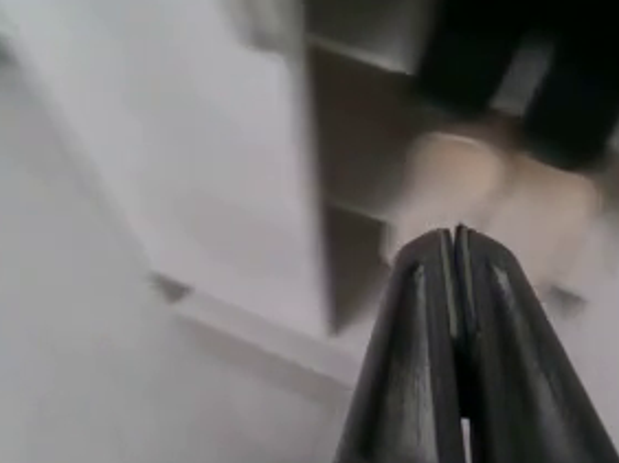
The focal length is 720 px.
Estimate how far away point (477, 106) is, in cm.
54.5
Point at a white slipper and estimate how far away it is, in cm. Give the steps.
Position in the image: (457, 170)
Opposite edges: (404, 191), (485, 217)
Size in pixels = sqrt((485 - 404)^2 + (217 - 191)^2) = 85 px
True size ≈ 9.1 cm
Depth = focal length * true size / size in pixels = 720 * 9.1 / 85 = 77.1 cm
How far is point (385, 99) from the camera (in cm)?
80.0
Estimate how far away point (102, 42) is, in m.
0.479
